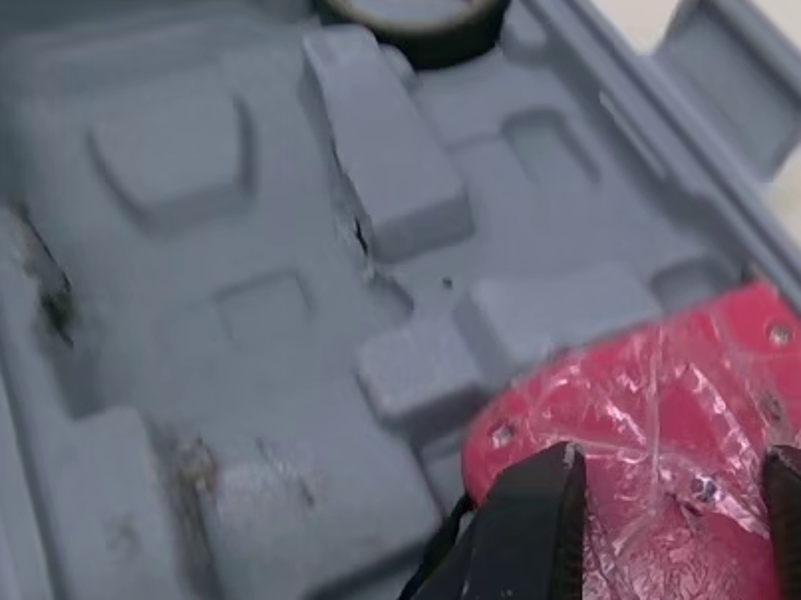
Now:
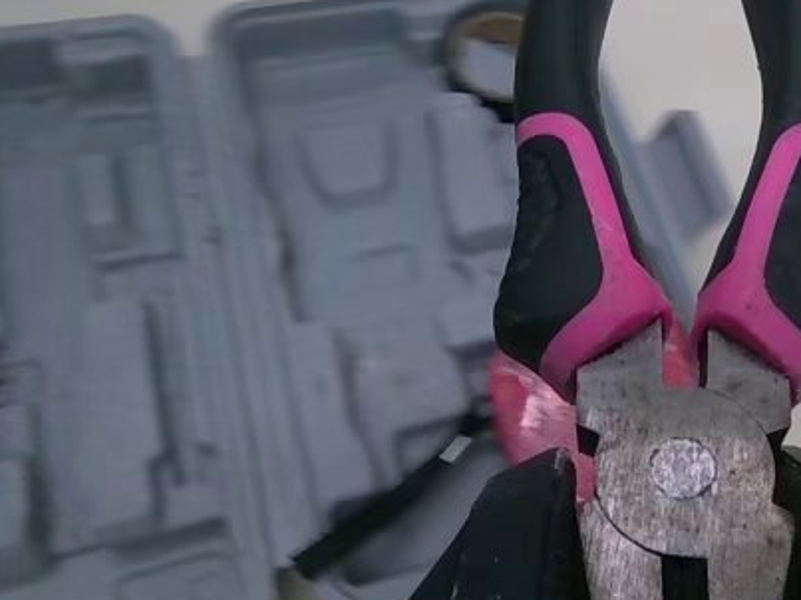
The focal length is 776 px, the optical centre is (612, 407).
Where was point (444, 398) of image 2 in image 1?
[392, 515]
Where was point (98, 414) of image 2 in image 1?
out of view
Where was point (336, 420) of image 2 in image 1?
[174, 599]
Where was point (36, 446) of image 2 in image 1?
out of view
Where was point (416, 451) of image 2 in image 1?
out of view
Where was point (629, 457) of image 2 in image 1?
moved
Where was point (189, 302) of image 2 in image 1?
out of view
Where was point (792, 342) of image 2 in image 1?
moved
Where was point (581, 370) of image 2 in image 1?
moved
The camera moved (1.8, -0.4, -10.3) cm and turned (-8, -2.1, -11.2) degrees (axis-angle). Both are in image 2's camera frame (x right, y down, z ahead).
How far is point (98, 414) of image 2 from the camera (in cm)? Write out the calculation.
Match in image 1: out of view, so can't triangulate
Depth: about 19.0 cm
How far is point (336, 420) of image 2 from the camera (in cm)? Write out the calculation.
Match in image 1: (174, 599)
Lens distortion: small
Corrected for the turn = (174, 599) rotated by (8, 2.1, 11.2) degrees = (200, 403)
Shift in x = 200 - 336 = -136 px
Pixels from centre = 200 - 612 = -412 px
Depth = (focal length * move right - pixels from centre * move ahead) / shift = (776 * 1.8 - (-412) * (-10.3)) / (-136) = (1396.8 - 4243.6) / (-136) = -2846.8 / (-136) = 20.9 cm
